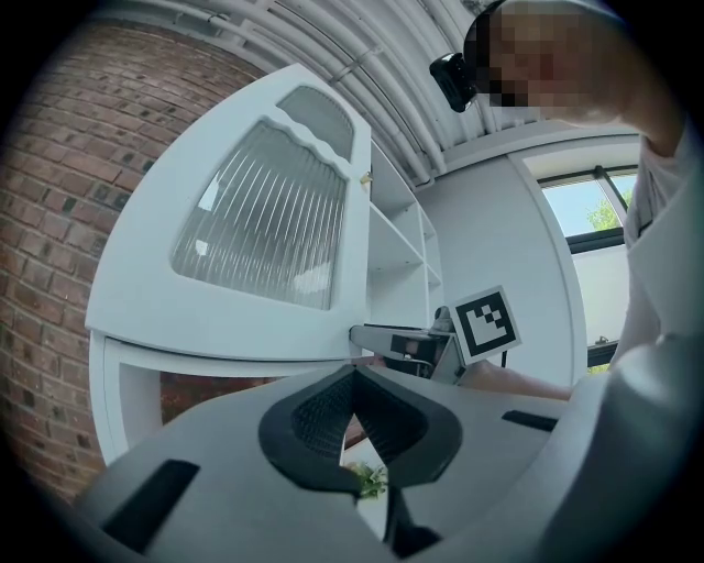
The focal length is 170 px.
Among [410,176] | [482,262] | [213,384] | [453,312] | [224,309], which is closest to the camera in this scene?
[224,309]

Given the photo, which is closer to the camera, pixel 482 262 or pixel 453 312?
pixel 453 312

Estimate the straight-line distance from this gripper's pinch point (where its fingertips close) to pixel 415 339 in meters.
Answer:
0.086

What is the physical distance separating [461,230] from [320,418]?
4.642 ft

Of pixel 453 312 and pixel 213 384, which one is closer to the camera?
pixel 453 312

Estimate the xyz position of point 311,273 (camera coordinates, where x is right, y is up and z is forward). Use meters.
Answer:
(-0.051, 0.012, 0.203)

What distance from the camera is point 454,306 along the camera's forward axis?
14.8cm

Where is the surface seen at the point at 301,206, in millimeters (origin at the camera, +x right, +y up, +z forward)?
(-68, 103, 206)

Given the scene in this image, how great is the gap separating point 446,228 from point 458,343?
4.361 feet

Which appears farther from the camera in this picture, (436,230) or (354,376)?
(436,230)

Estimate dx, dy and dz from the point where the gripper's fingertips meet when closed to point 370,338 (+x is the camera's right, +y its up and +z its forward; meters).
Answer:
(0.014, -0.015, 0.087)

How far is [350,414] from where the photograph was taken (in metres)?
0.095

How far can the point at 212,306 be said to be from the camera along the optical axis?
4.53 inches

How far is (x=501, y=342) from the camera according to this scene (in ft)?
0.399

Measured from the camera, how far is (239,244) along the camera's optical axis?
14.4cm

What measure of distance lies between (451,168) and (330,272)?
5.520 ft

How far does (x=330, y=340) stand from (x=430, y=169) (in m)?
1.575

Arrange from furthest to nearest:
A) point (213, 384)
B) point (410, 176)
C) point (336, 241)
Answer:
1. point (410, 176)
2. point (213, 384)
3. point (336, 241)

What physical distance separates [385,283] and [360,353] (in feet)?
1.612

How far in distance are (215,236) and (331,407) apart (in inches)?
6.61

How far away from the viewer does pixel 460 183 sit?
1173 millimetres

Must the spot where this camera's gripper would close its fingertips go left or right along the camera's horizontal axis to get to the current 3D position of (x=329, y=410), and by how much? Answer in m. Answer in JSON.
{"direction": "left", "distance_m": 0.020}

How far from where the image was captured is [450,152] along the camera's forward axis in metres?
1.165

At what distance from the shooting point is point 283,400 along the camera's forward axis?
2.45 inches

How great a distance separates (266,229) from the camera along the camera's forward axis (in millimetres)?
167

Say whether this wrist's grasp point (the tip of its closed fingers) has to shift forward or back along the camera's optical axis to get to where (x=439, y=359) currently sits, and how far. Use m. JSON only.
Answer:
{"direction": "forward", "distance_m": 0.046}

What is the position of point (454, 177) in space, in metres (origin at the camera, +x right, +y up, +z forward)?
(0.923, 0.952, 1.215)
